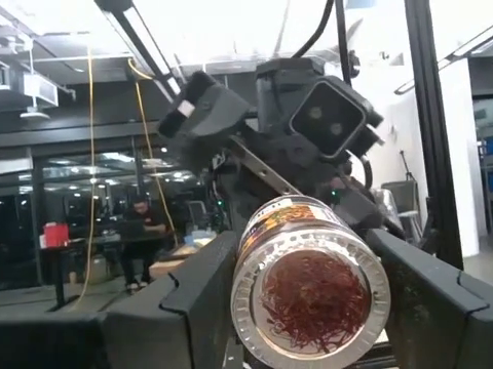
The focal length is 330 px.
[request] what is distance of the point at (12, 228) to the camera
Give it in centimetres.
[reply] Around 458.3 cm.
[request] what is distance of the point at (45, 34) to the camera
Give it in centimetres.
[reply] Around 356.6 cm.
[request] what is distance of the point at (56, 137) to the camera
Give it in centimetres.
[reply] Around 461.1 cm.
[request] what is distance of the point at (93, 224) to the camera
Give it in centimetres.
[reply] Around 449.8 cm.
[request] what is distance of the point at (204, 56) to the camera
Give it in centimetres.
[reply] Around 401.7 cm.
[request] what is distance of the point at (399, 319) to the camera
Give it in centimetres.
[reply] Around 8.2 cm.
